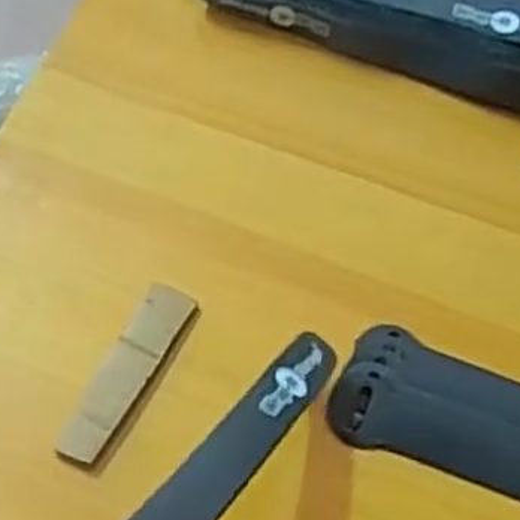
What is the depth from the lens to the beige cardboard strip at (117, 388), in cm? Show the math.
Edges: (179, 290), (69, 463)
True size parallel to the image plane: about 8.4 cm
Size in the image = sqrt((179 - 69)^2 + (463 - 290)^2) = 205 px
Focal length: about 960 px
Distance from the camera = focal length * true size / size in the image = 960 * 8.4 / 205 = 39.3 cm
